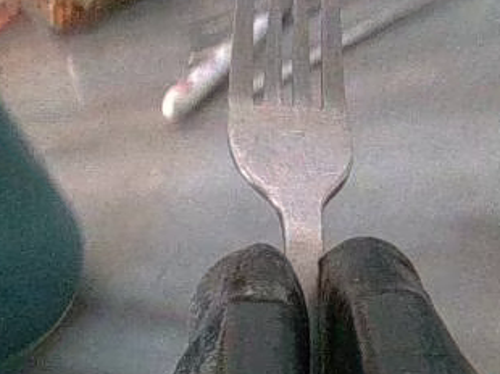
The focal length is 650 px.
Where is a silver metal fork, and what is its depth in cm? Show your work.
Pixel: (291, 142)
Edges: (230, 130), (345, 121)
Apparent size = sqrt((345 - 230)^2 + (130 - 121)^2) = 115 px
Actual size ≈ 2.2 cm
Depth = focal length * actual size / apparent size = 650 * 2.2 / 115 = 12.4 cm
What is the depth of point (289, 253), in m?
0.10
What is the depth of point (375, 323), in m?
0.07
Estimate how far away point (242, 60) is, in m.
0.13
